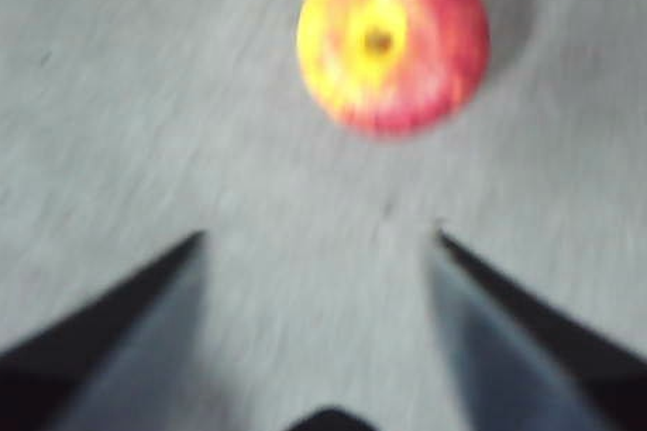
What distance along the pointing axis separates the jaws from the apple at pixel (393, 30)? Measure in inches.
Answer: 4.2
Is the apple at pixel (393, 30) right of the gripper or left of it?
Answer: right
